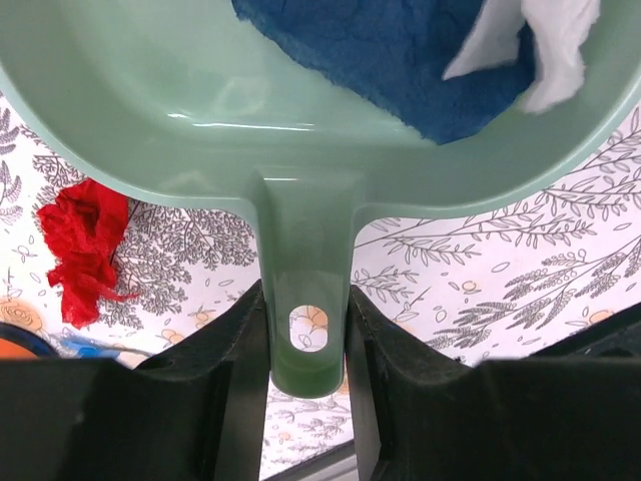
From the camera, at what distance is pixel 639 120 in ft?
0.42

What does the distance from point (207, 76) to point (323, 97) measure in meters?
0.04

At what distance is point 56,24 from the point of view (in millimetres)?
98

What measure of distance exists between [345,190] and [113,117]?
0.07 meters

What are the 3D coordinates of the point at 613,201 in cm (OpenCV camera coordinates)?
(11.5, -1.6, 14.8)

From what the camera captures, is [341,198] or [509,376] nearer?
[509,376]

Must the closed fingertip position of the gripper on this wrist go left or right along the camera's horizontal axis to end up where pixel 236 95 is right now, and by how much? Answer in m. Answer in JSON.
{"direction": "left", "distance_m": 0.022}

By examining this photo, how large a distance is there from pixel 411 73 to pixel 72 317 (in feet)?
0.62

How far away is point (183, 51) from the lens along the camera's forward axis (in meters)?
0.11

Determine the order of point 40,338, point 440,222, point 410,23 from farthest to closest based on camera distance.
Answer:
point 40,338, point 440,222, point 410,23

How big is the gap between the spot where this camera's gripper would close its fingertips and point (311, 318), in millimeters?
63

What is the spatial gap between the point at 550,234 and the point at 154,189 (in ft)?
0.50

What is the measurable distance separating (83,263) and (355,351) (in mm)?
157

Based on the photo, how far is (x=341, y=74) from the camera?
0.10 metres

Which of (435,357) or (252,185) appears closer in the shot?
(435,357)

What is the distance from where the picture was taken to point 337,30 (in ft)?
0.32

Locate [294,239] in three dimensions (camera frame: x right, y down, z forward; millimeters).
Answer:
(-5, -1, 110)

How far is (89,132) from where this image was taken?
3.96 inches

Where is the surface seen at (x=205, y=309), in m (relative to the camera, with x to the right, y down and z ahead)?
(-0.058, 0.035, 0.214)

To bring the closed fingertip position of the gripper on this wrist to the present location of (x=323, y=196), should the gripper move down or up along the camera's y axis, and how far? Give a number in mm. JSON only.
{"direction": "up", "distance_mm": 31}

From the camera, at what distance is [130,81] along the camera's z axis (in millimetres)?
115

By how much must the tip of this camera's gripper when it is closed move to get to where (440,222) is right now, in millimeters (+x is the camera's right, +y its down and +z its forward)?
(54, -27, 14)

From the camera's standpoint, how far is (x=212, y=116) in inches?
4.82

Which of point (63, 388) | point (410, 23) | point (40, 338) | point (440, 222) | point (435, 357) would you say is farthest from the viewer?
point (40, 338)

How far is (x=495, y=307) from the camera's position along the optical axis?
189 millimetres

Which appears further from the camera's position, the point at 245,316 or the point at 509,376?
the point at 245,316
